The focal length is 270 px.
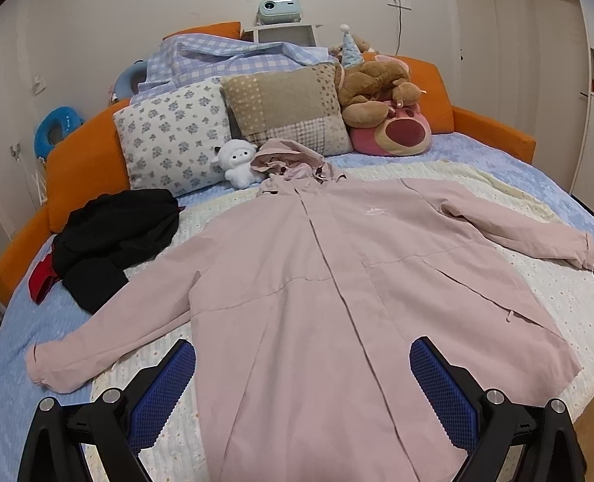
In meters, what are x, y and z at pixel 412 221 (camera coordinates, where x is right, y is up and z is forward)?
(0.237, 0.044, 0.513)

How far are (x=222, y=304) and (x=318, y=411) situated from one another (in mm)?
222

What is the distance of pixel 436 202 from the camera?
496 mm

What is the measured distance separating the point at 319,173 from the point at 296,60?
55.2 cm

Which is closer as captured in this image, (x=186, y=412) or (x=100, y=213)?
(x=186, y=412)

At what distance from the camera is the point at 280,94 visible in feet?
2.53

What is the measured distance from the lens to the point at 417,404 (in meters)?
0.25

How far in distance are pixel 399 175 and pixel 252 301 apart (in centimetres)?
57.8

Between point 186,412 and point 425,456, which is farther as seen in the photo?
point 186,412

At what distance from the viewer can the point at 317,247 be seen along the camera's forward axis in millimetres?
485

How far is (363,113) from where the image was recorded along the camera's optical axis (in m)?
0.84

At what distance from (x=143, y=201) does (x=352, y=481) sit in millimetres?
726

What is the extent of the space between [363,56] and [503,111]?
5.433 feet

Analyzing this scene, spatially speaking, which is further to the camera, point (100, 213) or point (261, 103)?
point (261, 103)

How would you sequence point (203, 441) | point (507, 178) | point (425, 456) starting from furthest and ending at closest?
point (507, 178), point (203, 441), point (425, 456)

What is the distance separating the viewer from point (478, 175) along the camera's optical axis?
0.66 m

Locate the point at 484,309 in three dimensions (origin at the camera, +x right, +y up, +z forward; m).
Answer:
(0.295, -0.100, 0.331)

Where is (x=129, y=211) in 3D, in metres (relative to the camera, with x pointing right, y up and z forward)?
(-0.428, 0.086, 0.580)

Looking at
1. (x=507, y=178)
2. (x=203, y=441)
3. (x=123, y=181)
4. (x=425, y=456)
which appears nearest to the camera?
(x=425, y=456)

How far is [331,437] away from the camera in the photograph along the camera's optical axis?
0.23m

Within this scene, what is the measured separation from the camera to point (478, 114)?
0.95 meters

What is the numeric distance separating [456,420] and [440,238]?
1.553 ft

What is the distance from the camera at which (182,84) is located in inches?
31.84
